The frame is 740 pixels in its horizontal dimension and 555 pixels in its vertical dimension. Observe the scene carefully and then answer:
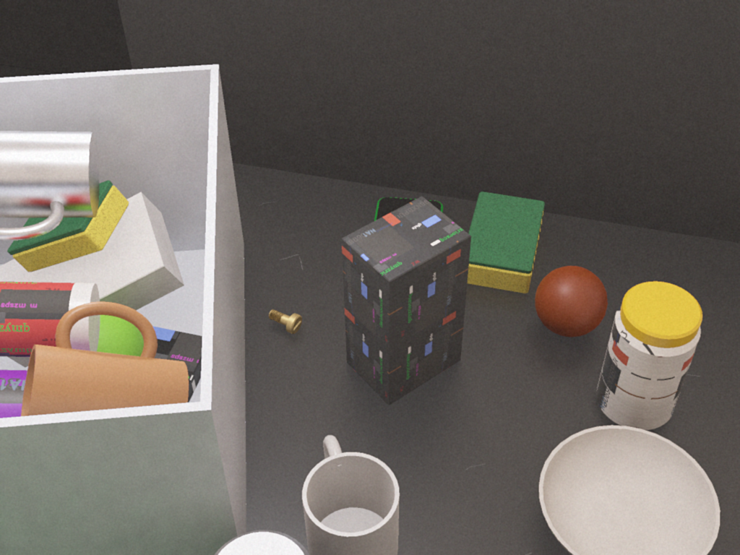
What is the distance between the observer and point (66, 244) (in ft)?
2.802

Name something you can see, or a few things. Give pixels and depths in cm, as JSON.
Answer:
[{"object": "sponge", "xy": [72, 234], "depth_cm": 84.2}, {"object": "bowl", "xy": [627, 495], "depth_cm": 80.1}]

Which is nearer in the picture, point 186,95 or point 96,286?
point 96,286

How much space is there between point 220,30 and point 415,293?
0.649 meters

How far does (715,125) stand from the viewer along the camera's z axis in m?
1.204

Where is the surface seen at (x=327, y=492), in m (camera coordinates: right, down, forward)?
(-0.034, 0.169, 0.767)

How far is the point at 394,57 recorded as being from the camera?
125.2 centimetres

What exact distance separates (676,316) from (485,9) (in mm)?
542

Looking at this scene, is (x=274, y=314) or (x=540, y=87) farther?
(x=540, y=87)

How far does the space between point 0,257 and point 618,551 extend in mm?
659

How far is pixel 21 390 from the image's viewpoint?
72.3 cm

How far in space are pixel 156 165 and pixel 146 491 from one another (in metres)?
0.374

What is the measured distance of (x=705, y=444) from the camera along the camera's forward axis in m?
0.840

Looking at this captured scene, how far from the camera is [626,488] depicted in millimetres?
805

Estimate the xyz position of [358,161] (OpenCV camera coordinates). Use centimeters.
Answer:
(-1.6, -16.5, 139.0)

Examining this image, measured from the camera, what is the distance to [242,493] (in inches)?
30.54

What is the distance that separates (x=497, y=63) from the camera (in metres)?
1.220

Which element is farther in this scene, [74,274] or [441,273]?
[74,274]
